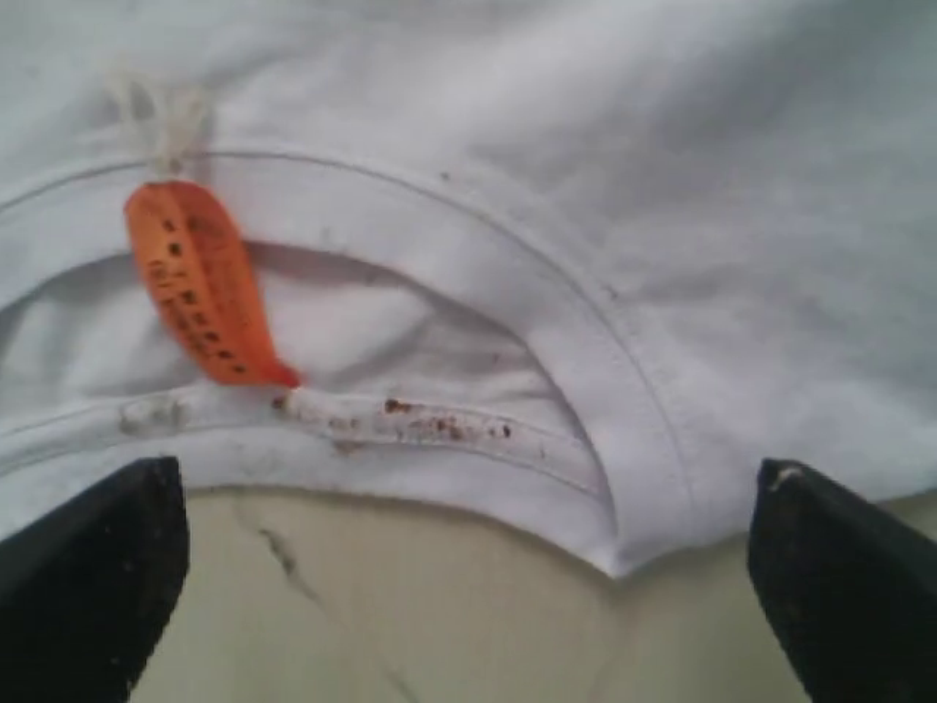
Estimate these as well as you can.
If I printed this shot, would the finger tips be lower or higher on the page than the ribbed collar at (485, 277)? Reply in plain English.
The finger tips are lower in the shot.
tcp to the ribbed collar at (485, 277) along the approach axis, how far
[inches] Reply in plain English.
The forward distance from the fingertips along the tool axis to the ribbed collar at (485, 277) is 1.6 in.
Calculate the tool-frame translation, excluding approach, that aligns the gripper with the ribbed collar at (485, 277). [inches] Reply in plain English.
The in-plane displacement from the gripper axis to the ribbed collar at (485, 277) amounts to 0.1 in right and 1.1 in up.
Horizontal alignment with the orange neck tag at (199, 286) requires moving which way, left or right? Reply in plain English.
To bring the tool in line with the orange neck tag at (199, 286), nudge it left.
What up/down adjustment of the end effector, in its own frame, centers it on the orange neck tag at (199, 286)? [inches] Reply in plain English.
For the arm to point straight at the orange neck tag at (199, 286), its up/down shift in the gripper's frame is 1.1 in up.
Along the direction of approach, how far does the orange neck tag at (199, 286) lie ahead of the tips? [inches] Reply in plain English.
The gripper's remaining advance to be level with the orange neck tag at (199, 286) is 1.4 in.
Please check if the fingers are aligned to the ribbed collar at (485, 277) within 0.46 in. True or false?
false
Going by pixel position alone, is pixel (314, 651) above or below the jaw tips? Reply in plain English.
In the photo, pixel (314, 651) is below the jaw tips.
